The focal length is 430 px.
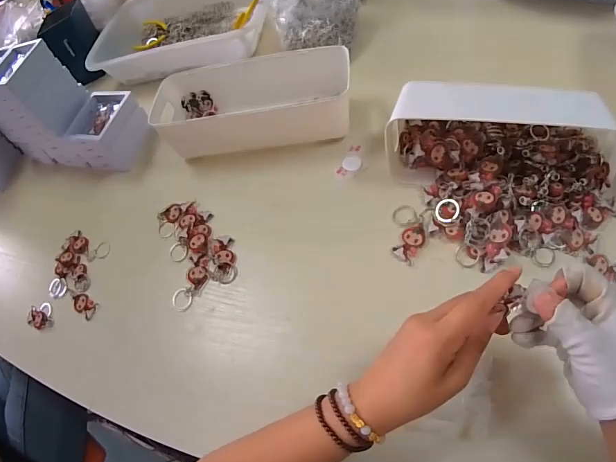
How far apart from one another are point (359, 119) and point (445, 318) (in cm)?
33.2

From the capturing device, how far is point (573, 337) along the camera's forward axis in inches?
9.45

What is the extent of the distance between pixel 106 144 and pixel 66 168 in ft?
0.49

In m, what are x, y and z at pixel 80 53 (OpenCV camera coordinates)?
(-0.435, -0.306, 0.662)

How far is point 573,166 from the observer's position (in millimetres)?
392

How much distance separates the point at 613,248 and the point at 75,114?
715mm

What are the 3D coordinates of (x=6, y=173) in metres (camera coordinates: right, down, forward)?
(-0.583, -0.085, 0.663)

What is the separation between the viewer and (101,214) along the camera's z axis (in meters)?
0.55

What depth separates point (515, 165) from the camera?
1.367ft

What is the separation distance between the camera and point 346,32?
0.57 meters

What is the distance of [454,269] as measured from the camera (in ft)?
1.34

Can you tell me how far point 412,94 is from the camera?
0.41 meters

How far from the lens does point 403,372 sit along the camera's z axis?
27.0 centimetres

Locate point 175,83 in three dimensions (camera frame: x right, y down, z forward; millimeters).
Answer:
(-190, -198, 551)

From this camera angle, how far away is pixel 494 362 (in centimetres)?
34.9
